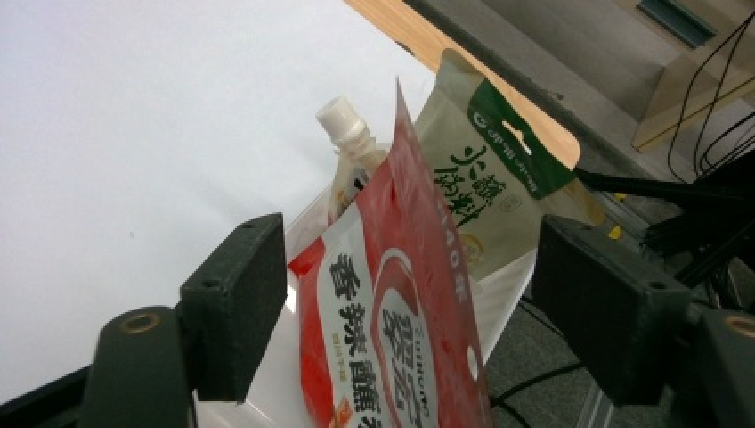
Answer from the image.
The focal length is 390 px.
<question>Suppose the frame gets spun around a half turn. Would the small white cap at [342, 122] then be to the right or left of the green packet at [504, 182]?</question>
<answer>Right.</answer>
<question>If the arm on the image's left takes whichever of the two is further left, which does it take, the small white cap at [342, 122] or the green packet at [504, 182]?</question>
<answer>The small white cap.</answer>
